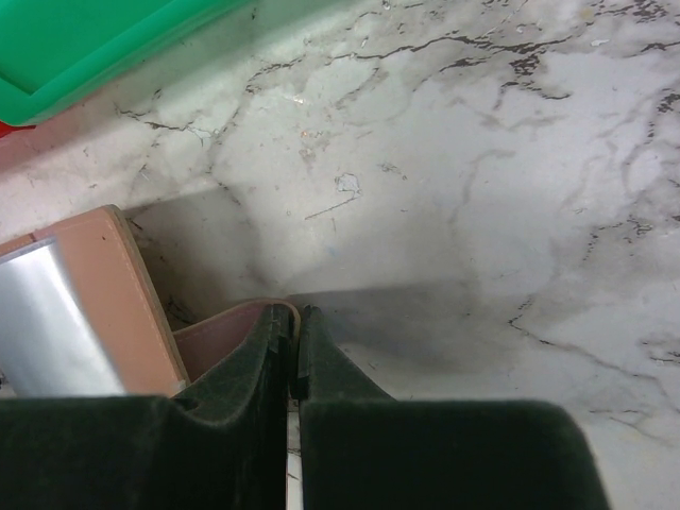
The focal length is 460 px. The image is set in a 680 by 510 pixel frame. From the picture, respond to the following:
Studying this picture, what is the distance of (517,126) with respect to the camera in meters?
0.112

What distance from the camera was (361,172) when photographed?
128mm

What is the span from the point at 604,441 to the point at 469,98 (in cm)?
10.3

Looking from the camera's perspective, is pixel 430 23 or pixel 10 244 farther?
pixel 10 244

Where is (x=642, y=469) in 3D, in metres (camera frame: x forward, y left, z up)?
(0.133, -0.085, -0.060)

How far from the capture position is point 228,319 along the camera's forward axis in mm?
153

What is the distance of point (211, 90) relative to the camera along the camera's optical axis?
5.25 inches

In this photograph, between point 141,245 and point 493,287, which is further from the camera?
point 141,245

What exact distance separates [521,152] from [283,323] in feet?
0.241

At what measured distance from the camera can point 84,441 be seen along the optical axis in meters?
0.030

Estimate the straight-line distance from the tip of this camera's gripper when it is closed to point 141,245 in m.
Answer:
0.066

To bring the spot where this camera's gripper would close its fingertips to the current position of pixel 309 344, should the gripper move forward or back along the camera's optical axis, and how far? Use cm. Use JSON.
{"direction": "back", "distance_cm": 4.3}

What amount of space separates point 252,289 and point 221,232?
0.022 meters

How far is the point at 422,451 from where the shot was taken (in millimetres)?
31

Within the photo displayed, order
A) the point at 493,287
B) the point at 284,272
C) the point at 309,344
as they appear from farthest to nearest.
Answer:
the point at 284,272 → the point at 493,287 → the point at 309,344

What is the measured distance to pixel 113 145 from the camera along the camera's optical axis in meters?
0.152

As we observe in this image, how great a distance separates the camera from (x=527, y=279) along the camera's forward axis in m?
0.124

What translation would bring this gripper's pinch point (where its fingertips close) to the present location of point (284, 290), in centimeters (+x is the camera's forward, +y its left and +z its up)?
(0.3, 0.5, 0.8)

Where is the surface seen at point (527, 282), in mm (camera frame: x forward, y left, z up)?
(124, -49, -7)

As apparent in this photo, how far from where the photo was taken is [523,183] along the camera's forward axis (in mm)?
116

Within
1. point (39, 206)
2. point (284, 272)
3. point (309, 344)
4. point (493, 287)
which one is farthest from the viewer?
point (39, 206)

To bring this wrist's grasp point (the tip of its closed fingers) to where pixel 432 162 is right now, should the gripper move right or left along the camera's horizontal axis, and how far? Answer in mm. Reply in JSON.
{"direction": "right", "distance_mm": 38}

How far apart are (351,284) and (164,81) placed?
0.277 feet

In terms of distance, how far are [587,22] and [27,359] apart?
0.218 m

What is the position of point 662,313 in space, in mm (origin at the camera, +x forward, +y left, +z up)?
(117, -79, -14)

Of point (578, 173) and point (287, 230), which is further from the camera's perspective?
point (287, 230)

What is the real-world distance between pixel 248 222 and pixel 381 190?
45 millimetres
